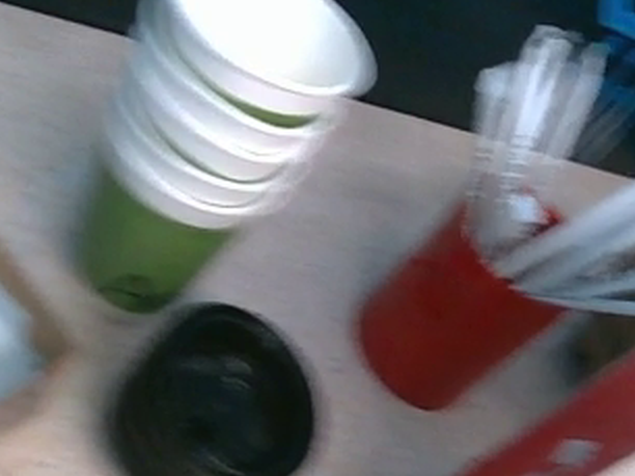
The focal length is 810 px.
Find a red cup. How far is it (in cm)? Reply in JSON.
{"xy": [445, 319], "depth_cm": 44.2}
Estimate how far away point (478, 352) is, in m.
0.454
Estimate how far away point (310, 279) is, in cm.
51.4
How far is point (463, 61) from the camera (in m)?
0.668
